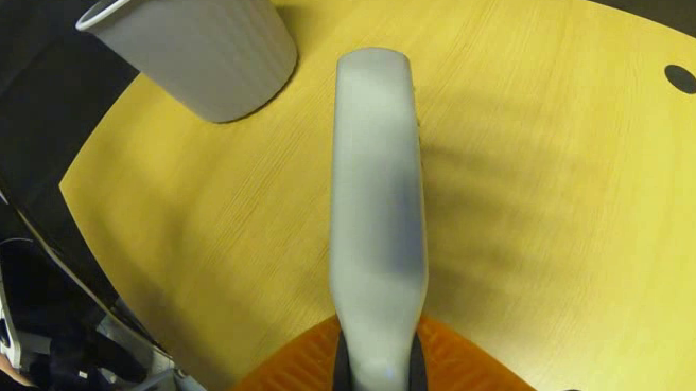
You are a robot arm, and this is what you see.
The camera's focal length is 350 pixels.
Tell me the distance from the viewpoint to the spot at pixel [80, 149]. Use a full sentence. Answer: From where the picture was taken, the spot at pixel [80, 149] is about 49.9cm away.
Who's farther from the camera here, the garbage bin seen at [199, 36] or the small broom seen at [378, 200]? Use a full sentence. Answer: Of the garbage bin seen at [199, 36] and the small broom seen at [378, 200], the more distant from the viewpoint is the garbage bin.
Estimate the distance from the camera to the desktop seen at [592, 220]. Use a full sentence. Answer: Seen from the camera, the desktop seen at [592, 220] lies at a depth of 22.2cm.
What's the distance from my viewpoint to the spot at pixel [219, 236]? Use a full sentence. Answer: The spot at pixel [219, 236] appears at a camera distance of 32.5cm.
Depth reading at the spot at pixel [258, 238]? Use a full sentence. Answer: From the viewpoint of this photo, the spot at pixel [258, 238] is 31.0cm away.
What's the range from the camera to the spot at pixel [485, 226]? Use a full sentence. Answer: The distance from the camera to the spot at pixel [485, 226] comes out to 25.1cm.
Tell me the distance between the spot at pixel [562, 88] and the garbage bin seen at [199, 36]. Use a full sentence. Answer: The real-world distance between the spot at pixel [562, 88] and the garbage bin seen at [199, 36] is approximately 34.2cm.
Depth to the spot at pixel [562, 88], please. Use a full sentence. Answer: The camera is separated from the spot at pixel [562, 88] by 26.7cm.
